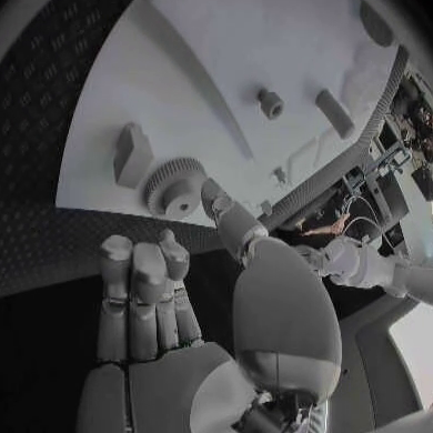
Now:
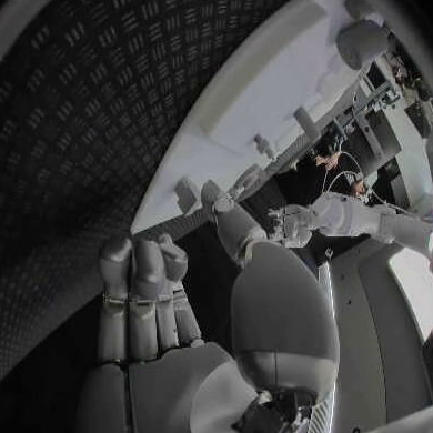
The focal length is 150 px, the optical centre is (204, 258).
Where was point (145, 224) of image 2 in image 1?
[90, 196]
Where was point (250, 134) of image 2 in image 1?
[255, 78]
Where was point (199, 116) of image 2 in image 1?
out of view
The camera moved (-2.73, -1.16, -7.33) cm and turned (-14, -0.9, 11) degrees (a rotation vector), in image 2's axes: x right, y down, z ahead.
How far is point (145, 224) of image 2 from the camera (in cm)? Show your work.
Match in image 1: (90, 196)
Lens distortion: too large to triangulate
Depth ≈ 15.4 cm
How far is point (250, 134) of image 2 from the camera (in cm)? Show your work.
Match in image 1: (255, 78)
Lens distortion: too large to triangulate
Depth ≈ 10.9 cm
